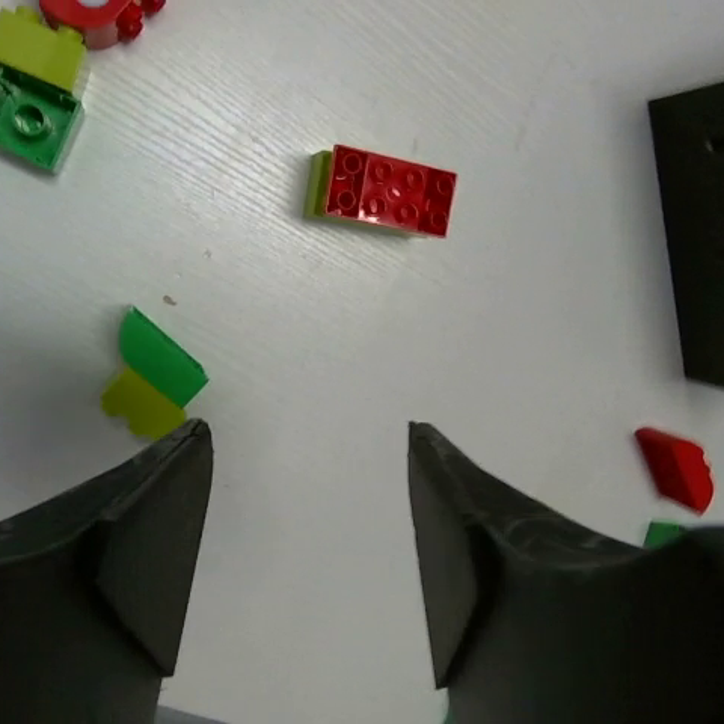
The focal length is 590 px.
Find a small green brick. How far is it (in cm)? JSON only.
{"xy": [30, 119], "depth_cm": 25.0}
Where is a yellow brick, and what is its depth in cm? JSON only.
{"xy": [47, 53], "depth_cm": 23.3}
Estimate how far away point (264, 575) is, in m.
0.342
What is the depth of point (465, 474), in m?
0.106
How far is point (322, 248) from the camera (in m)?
0.313
